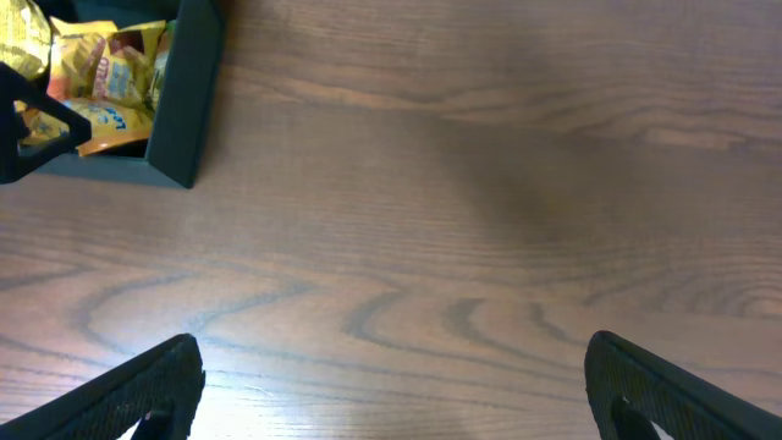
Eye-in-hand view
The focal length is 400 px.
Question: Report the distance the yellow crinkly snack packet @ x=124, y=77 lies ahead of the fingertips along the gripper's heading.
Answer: 11.6 inches

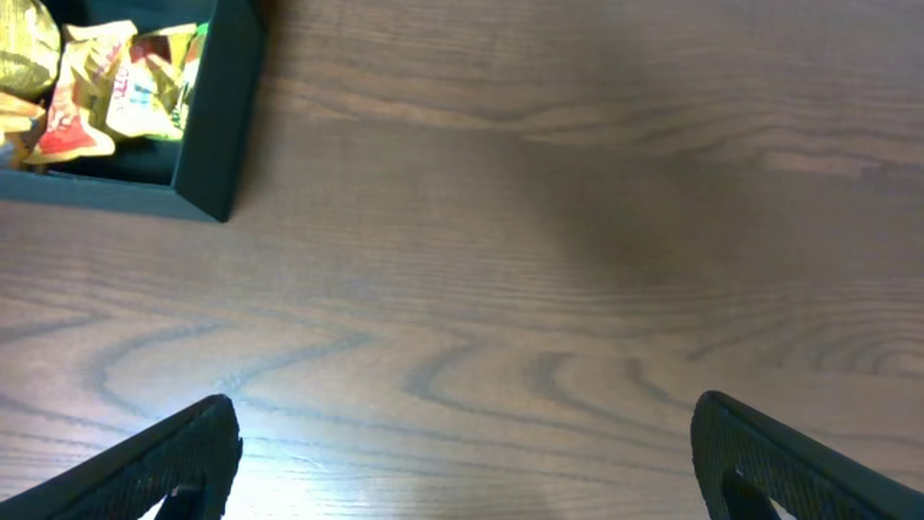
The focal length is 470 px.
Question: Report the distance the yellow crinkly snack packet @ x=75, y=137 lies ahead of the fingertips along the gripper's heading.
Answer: 10.4 inches

